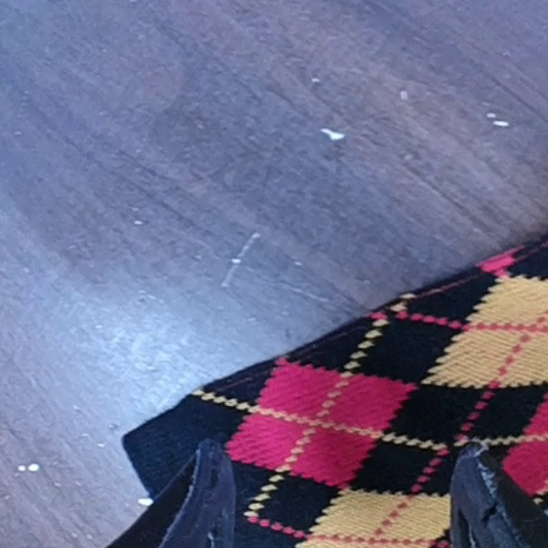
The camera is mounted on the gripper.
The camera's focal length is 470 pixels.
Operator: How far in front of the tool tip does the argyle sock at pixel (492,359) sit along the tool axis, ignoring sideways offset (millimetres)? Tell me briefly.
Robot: Close to 25 mm.
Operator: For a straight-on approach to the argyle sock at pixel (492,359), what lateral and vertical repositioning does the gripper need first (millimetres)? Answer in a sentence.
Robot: The move is 39 mm right and 9 mm up.
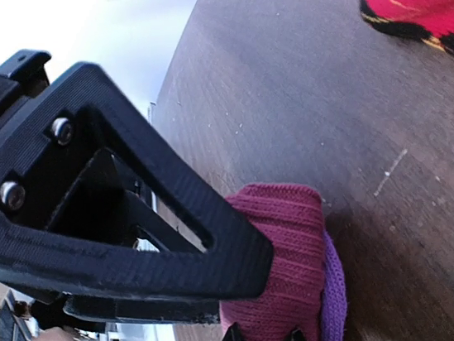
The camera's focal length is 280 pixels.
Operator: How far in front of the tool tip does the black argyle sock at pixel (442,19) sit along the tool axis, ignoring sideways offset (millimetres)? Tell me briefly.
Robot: Close to 10 mm.
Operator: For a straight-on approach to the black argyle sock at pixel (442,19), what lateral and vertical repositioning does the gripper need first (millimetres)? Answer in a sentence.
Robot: The move is 50 mm right and 107 mm up.
